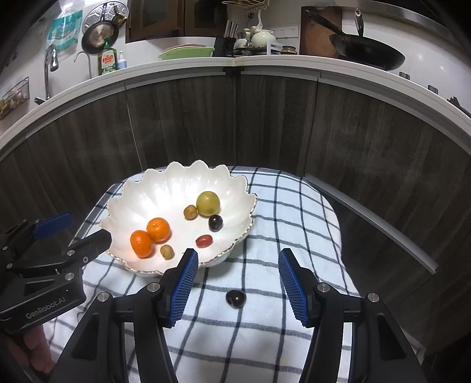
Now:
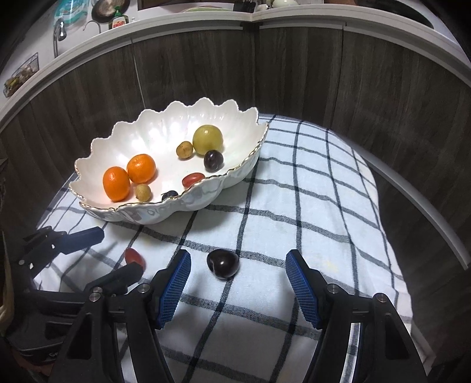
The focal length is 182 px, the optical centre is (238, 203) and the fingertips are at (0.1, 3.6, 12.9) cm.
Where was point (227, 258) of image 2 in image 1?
[240, 295]
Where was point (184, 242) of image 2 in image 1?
[205, 286]
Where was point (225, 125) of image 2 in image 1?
[219, 188]
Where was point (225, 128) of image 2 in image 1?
[219, 191]
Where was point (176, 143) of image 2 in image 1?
[181, 205]
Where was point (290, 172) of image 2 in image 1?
[272, 227]
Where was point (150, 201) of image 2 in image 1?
[173, 258]
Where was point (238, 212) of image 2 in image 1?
[239, 262]
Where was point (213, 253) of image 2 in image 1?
[230, 293]
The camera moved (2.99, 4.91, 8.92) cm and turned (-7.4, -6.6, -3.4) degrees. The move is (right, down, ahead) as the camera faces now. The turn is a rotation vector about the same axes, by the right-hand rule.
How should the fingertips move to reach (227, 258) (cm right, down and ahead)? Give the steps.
Same point in image 1: (240, 295)
Lens distortion: small
Without the rotation = (240, 295) rotated by (7.4, 6.6, 3.4) degrees = (256, 268)
Disparity in x = 256 - 227 = 29 px
Pixels from centre = 256 - 238 = 18 px
Depth = (focal length · move right - pixels from centre · move ahead) / disparity = (182 · 2.99 - 18 · 8.92) / 29 = (544.18 - 160.56) / 29 = 383.62 / 29 = 13.2 cm
Right of the camera ≈ -0.8 cm
Down from the camera ≈ 4.2 cm
Offset = (right, down, depth) - fingertips = (-0.8, 4.2, 13.2) - (0.1, 3.6, 12.9) = (-0.9, 0.6, 0.3) cm
Would closing now pinch that exact spot? yes
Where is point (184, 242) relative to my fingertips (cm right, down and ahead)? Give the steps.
Same point in image 1: (205, 286)
Lens distortion: small
Without the rotation = (205, 286) rotated by (7.4, 6.6, 3.4) degrees = (223, 257)
Disparity in x = 223 - 184 = 39 px
Pixels from centre = 223 - 238 = -15 px
Depth = (focal length · move right - pixels from centre · move ahead) / disparity = (182 · 2.99 - (-15) · 8.92) / 39 = (544.18 - (-133.8)) / 39 = 677.98 / 39 = 17.4 cm
Right of the camera ≈ -5.4 cm
Down from the camera ≈ 4.0 cm
Offset = (right, down, depth) - fingertips = (-5.4, 4.0, 17.4) - (0.1, 3.6, 12.9) = (-5.5, 0.4, 4.5) cm
Would closing now pinch that exact spot? no
